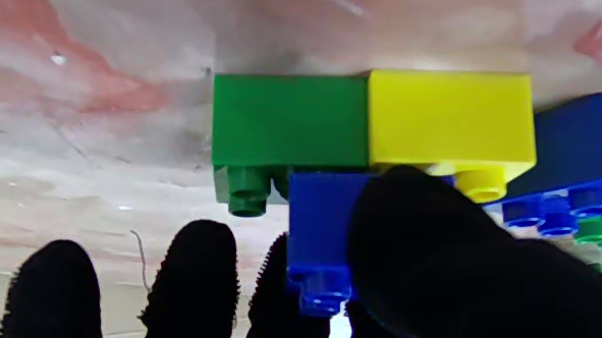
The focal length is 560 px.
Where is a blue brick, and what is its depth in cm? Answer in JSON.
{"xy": [324, 191], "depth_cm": 10.9}
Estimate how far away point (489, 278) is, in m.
0.07
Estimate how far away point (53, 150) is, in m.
0.16
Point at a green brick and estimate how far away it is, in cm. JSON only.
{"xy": [287, 118], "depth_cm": 11.4}
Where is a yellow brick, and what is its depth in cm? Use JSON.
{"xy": [450, 118], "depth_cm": 11.2}
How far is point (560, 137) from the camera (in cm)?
12.4
